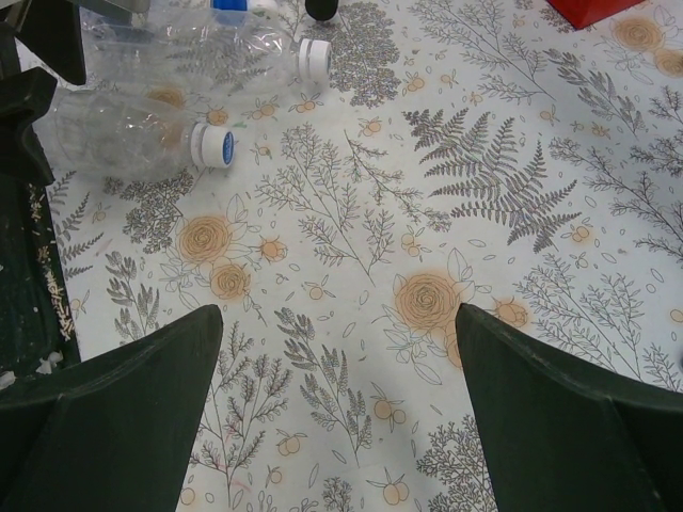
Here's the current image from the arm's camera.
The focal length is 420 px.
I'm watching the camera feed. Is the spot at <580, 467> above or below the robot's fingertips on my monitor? Below
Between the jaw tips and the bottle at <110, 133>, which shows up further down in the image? The jaw tips
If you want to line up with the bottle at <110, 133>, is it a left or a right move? Left
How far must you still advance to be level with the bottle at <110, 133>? 0.236 metres
